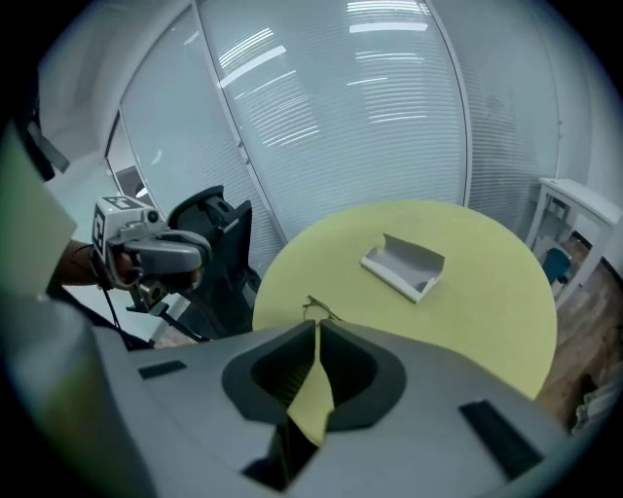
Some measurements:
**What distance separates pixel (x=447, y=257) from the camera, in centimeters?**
About 28.6 centimeters.

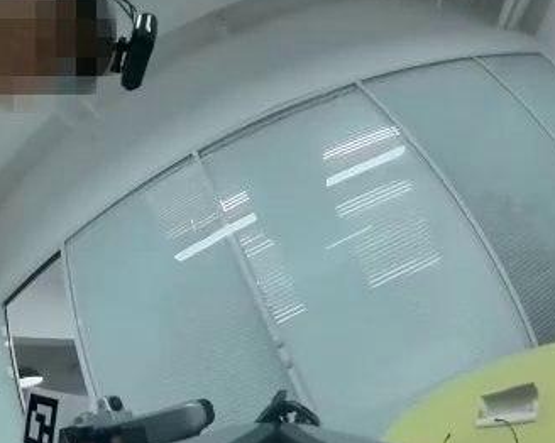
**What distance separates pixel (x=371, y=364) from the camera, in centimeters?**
About 91.1 centimeters.

